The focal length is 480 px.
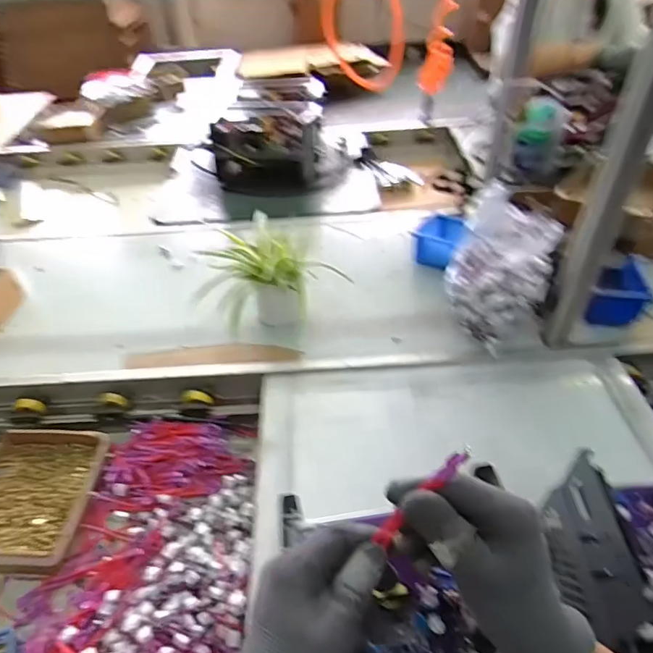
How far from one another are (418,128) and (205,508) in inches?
59.16

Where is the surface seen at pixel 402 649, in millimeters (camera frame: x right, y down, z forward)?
(63, 267, 377)

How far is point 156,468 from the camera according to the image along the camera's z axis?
0.744m

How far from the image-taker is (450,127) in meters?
1.667

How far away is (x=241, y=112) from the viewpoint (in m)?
1.412

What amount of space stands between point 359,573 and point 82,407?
2.317 ft

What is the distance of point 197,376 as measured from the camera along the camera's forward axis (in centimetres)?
86.5

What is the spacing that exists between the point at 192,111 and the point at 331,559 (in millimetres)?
1970

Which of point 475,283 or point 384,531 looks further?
point 475,283

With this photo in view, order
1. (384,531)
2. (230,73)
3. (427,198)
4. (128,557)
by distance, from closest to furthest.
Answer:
(384,531)
(128,557)
(427,198)
(230,73)

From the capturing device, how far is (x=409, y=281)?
1119 millimetres

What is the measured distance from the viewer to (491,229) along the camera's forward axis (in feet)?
2.770

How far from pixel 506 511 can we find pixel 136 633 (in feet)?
1.658

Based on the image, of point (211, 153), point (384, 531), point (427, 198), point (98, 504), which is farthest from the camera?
point (427, 198)

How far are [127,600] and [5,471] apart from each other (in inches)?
12.60

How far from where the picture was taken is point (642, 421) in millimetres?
715

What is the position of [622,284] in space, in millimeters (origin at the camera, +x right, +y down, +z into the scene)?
(529, -71, 880)

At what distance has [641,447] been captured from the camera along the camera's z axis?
0.675 metres

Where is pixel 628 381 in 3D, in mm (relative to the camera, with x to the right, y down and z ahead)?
(482, 89, 774)

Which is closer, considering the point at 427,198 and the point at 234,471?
the point at 234,471

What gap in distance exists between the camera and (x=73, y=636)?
568 mm

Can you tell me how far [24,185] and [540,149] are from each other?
1710mm

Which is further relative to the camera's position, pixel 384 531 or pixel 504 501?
pixel 384 531
